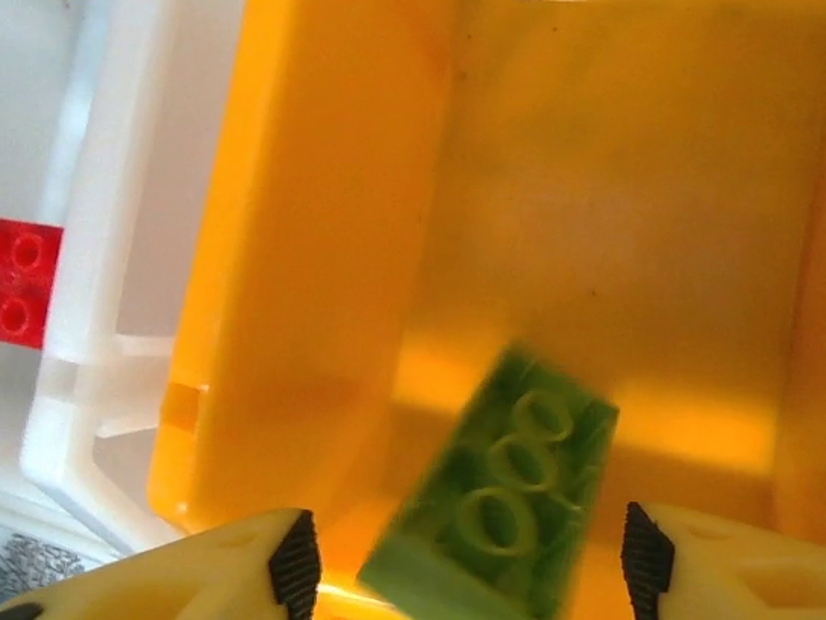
To grasp the yellow container near (652,162), the jaws have to slide right.
In the tool frame, the up-or-down offset from the tool line to the white container near (62,99) is 52 millimetres up.
The side offset from the fingertips to the white container near (62,99) works out to 136 millimetres left.
The approach-axis offset between the TCP and the white container near (62,99) is 140 millimetres.
